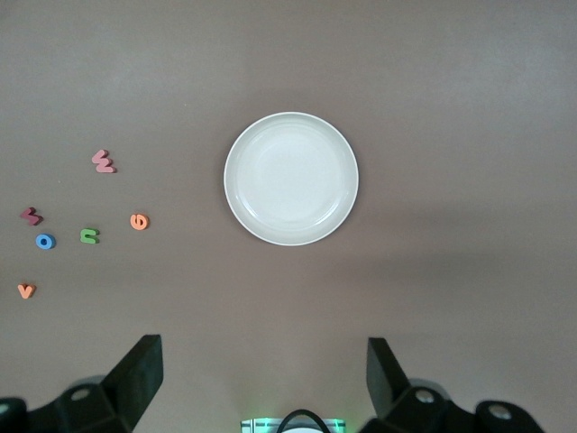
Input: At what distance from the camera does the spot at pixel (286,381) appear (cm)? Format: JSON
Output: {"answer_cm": 63.4}
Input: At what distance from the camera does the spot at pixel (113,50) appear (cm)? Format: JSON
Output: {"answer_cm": 49.3}
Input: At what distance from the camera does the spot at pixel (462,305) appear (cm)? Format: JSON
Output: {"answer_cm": 59.6}
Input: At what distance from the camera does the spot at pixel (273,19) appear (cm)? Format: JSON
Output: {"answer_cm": 48.4}
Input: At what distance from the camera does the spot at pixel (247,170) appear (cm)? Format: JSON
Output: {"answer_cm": 53.0}
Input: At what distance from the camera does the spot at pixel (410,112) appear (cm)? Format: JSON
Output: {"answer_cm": 51.6}
